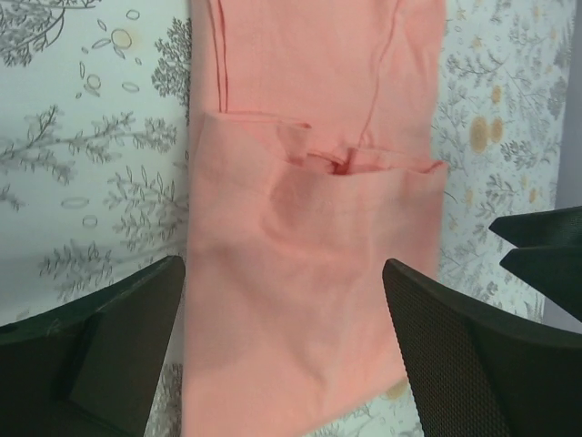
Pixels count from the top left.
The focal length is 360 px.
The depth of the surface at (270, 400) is 0.221 m.
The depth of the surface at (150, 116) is 0.184 m.
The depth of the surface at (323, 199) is 0.226 m.
